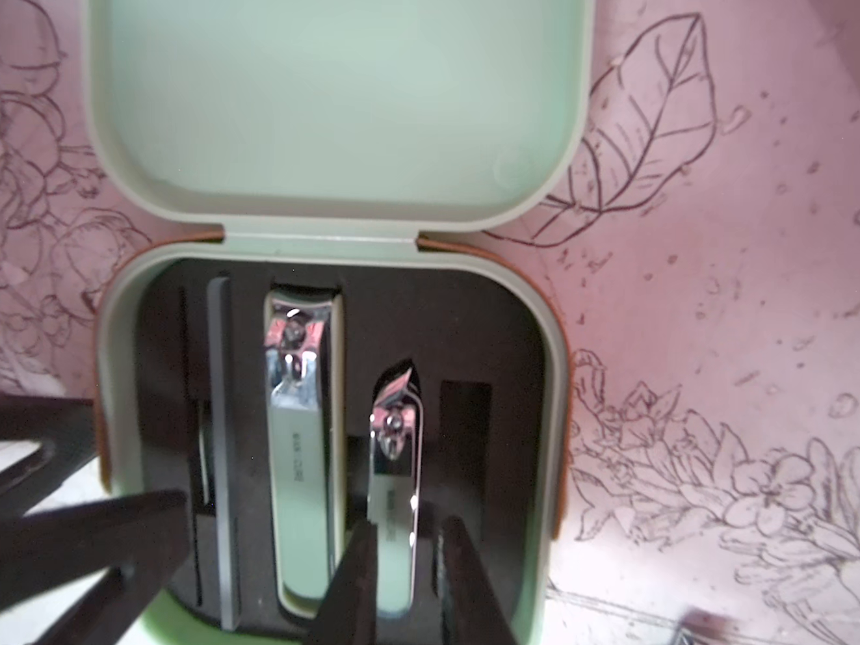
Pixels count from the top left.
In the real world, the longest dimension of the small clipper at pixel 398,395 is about 6 cm.
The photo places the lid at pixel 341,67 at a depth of 10 cm.
